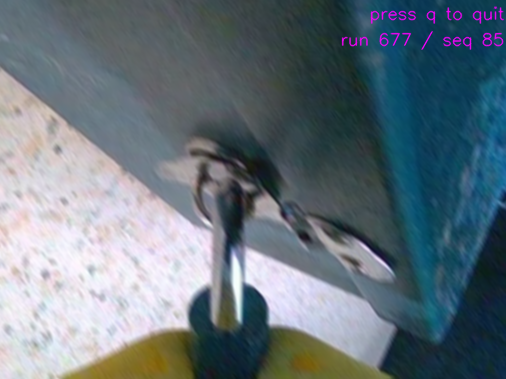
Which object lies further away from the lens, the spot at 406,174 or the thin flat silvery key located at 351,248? In this photo, of the spot at 406,174 and the thin flat silvery key located at 351,248, the more distant one is the thin flat silvery key located at 351,248.
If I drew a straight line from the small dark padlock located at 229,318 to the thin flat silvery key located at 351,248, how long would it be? A string stretched from the small dark padlock located at 229,318 to the thin flat silvery key located at 351,248 would measure 2.2 cm.
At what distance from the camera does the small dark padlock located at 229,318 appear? The range from the camera to the small dark padlock located at 229,318 is 8.1 cm.
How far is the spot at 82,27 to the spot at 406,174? Measured point to point, the spot at 82,27 and the spot at 406,174 are 4.0 cm apart.
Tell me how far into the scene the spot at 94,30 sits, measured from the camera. The spot at 94,30 is at a depth of 6.8 cm.
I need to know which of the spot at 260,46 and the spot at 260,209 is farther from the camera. Checking the spot at 260,46 against the spot at 260,209, the farther from the camera turns out to be the spot at 260,209.
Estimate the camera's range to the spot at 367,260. The spot at 367,260 appears at a camera distance of 9.4 cm.
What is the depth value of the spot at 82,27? From the lens, the spot at 82,27 is about 6.9 cm away.
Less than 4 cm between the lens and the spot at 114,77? no
